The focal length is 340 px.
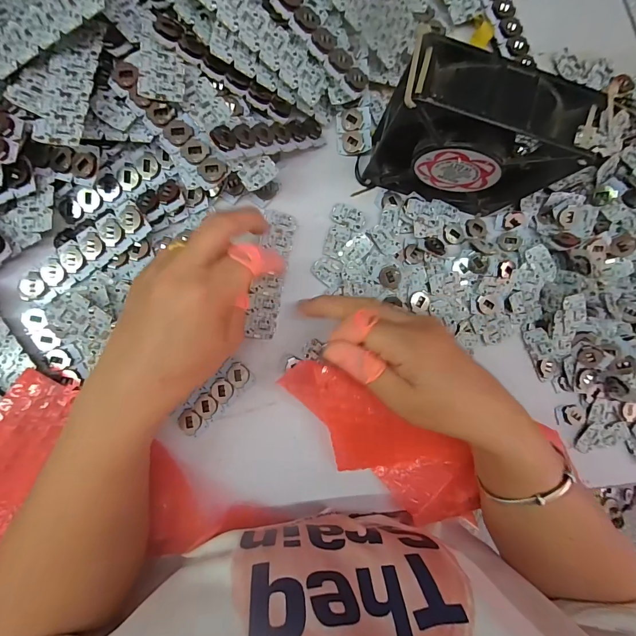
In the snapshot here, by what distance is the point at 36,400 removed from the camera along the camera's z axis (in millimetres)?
253

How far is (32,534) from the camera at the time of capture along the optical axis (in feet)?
0.686

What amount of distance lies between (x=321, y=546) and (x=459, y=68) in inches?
11.82

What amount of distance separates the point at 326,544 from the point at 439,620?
71 mm

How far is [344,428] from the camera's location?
26.2cm

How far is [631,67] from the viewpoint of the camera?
1.051 ft

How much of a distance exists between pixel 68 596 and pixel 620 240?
490mm

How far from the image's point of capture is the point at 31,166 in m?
0.254

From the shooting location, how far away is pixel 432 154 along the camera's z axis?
0.236m

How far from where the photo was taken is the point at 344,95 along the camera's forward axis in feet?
0.916

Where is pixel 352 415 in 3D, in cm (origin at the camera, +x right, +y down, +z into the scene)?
(2.6, 7.3, 25.5)

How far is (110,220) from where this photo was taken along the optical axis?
10.34 inches

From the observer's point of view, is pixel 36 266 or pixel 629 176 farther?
pixel 629 176

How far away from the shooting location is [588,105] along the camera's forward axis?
0.202m

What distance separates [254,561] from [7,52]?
36.6 centimetres

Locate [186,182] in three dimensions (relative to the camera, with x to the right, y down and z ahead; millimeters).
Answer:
(-99, -103, 258)

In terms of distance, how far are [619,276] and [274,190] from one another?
0.316 metres

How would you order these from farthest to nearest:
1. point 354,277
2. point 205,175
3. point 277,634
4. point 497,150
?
point 354,277 → point 205,175 → point 497,150 → point 277,634

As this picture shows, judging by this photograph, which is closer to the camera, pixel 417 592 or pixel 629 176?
pixel 417 592

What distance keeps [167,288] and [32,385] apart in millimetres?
149

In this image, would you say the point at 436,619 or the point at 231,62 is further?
the point at 231,62

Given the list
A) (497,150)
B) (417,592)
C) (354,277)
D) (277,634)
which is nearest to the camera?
(277,634)

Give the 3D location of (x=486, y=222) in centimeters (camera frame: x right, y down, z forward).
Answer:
(15.6, -8.9, 31.5)
